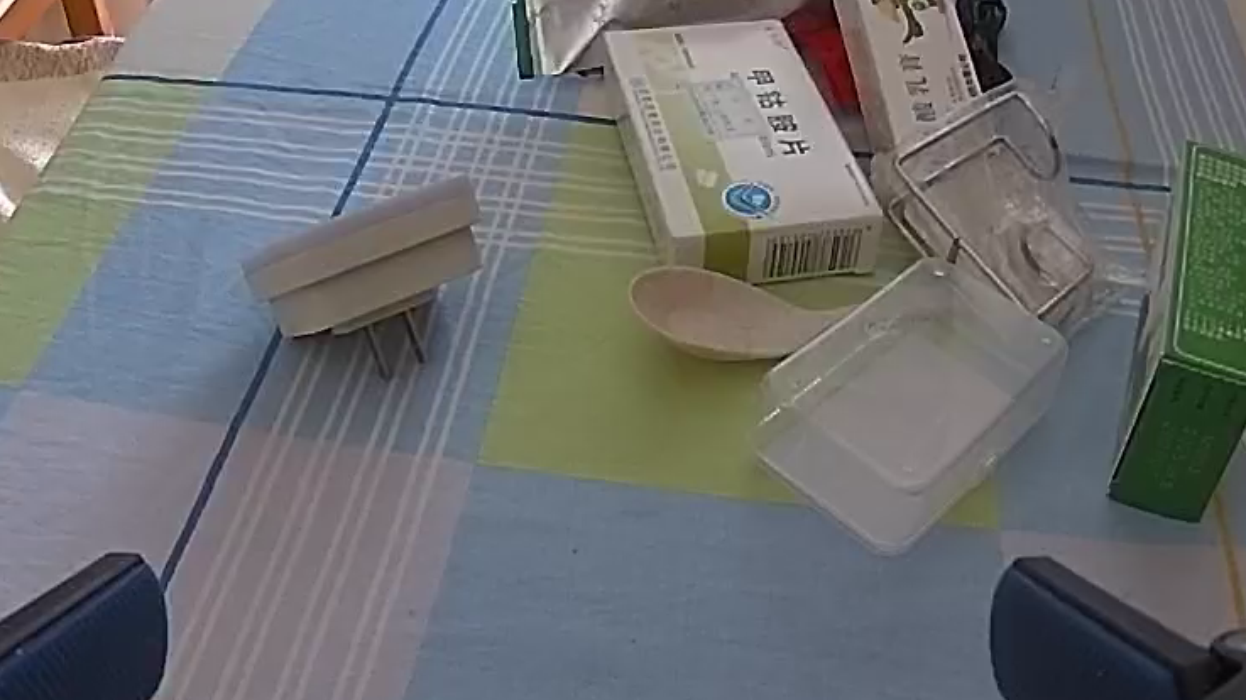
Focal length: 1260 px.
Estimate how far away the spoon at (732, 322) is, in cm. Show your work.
True span: about 5.9 cm
Edges: (629, 293), (807, 343)
Apparent span = sqrt((807 - 629)^2 + (343 - 293)^2) = 185 px
Depth = focal length * true span / apparent span = 1260 * 5.9 / 185 = 40.2 cm
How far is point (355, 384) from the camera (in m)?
0.374
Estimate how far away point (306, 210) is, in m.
0.439
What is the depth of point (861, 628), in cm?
30.8
